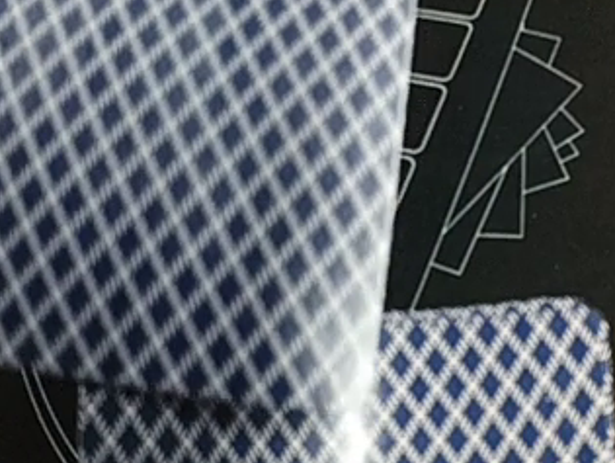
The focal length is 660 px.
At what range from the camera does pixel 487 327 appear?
0.07 meters

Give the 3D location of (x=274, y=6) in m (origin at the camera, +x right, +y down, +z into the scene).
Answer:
(-0.004, -0.023, 0.066)

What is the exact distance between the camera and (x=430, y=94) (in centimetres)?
26.3

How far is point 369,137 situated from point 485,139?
0.19 m

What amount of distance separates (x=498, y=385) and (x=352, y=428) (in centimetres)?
1.7

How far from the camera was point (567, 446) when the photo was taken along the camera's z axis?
6.6 centimetres

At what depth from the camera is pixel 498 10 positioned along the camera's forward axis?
26.8cm

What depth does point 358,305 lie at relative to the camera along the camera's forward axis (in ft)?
0.21

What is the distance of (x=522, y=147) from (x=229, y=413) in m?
0.20

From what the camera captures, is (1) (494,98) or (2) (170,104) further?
(1) (494,98)

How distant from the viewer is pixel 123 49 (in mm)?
62

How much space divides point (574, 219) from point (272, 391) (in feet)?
0.61

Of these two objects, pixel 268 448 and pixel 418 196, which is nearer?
pixel 268 448

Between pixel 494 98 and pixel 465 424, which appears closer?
pixel 465 424

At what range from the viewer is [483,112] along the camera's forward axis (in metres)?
0.25

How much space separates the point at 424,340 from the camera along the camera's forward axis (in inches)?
2.74

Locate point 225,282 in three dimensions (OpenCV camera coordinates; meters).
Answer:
(-0.008, 0.005, 0.061)

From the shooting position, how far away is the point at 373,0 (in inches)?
2.67

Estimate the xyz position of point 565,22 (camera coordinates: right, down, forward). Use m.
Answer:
(0.108, -0.089, 0.254)

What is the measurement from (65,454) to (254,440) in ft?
0.74
